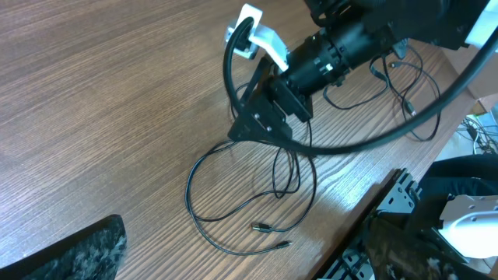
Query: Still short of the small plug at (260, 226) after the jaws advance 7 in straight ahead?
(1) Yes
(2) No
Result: (1) Yes
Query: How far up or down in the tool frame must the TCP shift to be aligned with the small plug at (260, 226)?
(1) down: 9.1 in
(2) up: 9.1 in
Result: (1) down: 9.1 in
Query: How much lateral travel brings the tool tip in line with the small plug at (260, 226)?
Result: Right: 0.7 in.
